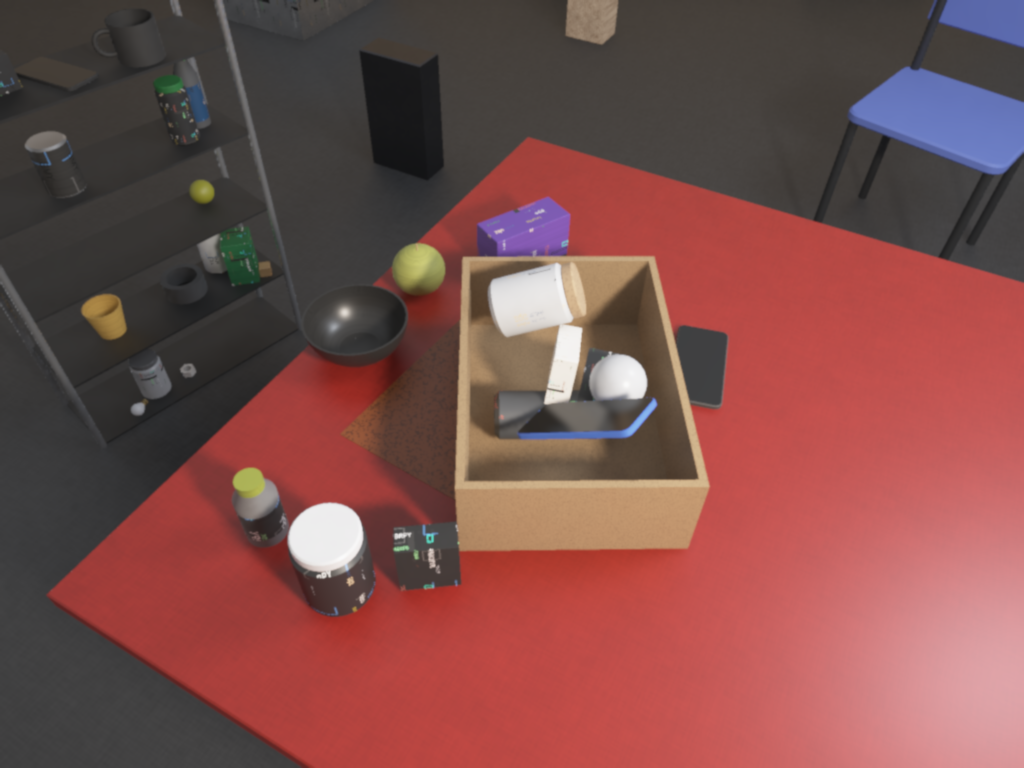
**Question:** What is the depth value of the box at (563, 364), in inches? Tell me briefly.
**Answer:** It's about 35in away.

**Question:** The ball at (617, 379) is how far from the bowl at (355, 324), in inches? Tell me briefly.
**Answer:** I'd say 17in.

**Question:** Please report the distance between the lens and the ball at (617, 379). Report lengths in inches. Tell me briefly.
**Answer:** Around 35in.

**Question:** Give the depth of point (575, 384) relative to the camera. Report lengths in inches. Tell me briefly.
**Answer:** It's 41in away.

